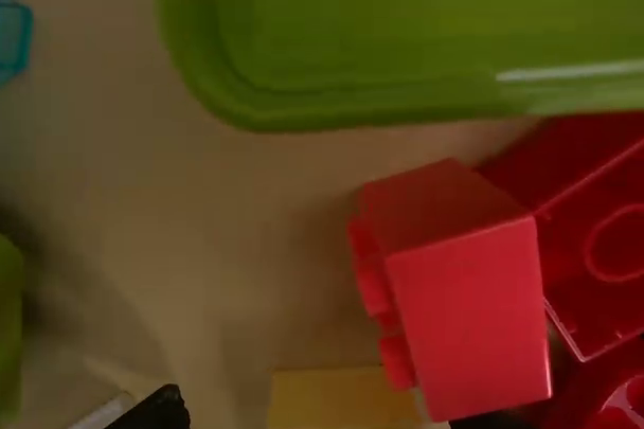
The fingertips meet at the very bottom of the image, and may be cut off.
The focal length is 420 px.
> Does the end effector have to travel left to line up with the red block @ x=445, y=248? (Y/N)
N.
